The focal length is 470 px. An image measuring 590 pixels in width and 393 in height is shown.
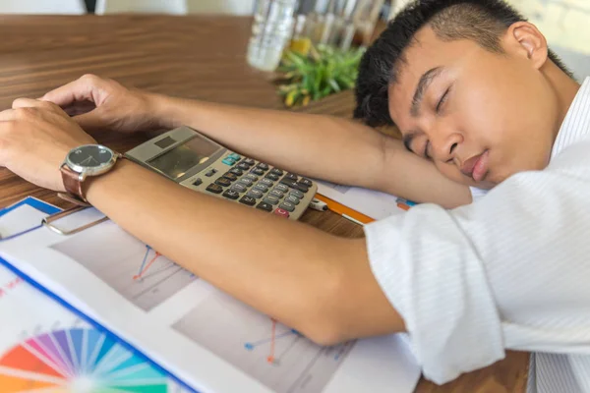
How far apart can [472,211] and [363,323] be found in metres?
0.15

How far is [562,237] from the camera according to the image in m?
0.43

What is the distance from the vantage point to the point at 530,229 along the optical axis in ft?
1.40

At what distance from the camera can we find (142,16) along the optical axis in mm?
1317

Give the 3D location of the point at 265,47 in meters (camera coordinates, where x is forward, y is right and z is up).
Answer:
(1.24, -0.08, 0.39)

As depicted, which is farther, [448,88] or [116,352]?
[448,88]

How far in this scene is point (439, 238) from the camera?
43 centimetres

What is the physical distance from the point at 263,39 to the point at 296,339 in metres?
0.98

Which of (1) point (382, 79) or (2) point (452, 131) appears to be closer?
(2) point (452, 131)

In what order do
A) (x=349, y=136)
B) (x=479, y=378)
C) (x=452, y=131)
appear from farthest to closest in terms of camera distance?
(x=349, y=136)
(x=452, y=131)
(x=479, y=378)

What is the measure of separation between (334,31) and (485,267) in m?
1.28

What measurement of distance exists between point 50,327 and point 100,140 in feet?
1.18

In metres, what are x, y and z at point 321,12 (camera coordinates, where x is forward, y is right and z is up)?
(1.53, 0.08, 0.60)

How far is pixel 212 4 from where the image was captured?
6.40ft

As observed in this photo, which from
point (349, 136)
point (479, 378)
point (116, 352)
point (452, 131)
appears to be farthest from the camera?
point (349, 136)

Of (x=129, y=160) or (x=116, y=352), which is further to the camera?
(x=129, y=160)

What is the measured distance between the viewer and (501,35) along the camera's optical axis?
0.75 m

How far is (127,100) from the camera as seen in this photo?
0.71 metres

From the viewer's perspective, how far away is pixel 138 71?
0.96 metres

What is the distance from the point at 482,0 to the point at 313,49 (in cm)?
62

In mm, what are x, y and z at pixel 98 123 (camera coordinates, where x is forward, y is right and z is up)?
(695, -287, 107)

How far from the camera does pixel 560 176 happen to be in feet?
1.51

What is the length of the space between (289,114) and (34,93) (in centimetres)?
40
